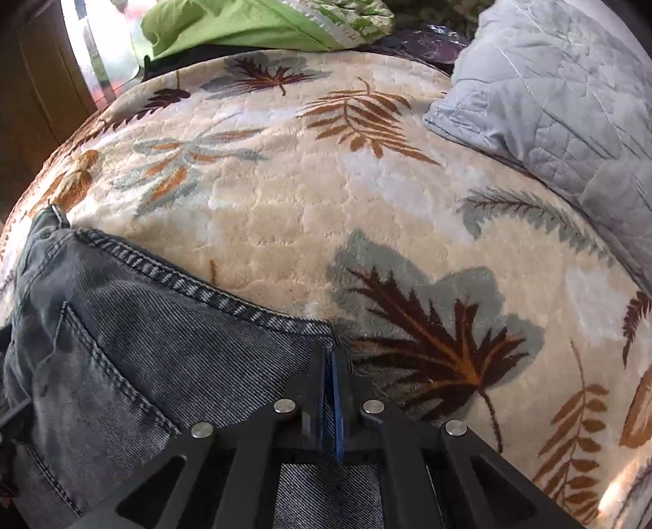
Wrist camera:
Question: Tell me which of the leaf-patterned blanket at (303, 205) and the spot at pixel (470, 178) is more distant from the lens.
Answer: The spot at pixel (470, 178).

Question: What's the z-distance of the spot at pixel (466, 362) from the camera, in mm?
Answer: About 125 mm.

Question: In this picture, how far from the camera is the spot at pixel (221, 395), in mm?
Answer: About 96 mm.

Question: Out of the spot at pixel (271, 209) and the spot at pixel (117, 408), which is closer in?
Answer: The spot at pixel (117, 408).

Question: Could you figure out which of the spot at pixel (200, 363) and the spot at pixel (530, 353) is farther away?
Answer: The spot at pixel (530, 353).

